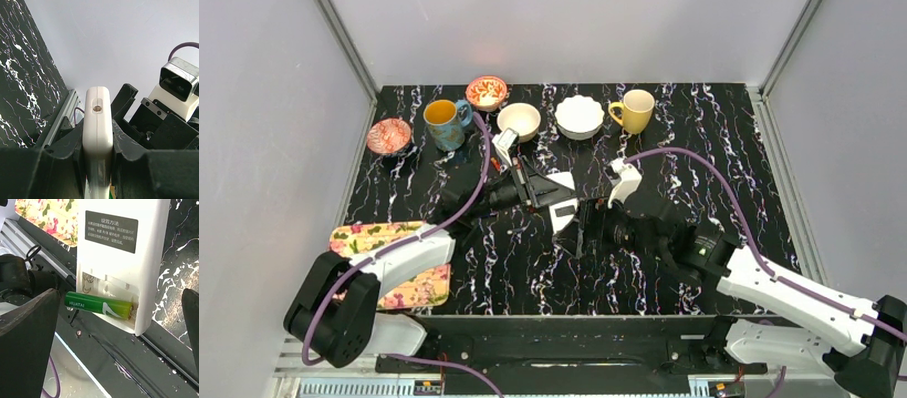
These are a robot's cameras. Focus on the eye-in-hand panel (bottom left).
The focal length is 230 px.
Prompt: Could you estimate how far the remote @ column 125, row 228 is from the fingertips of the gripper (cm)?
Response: 5 centimetres

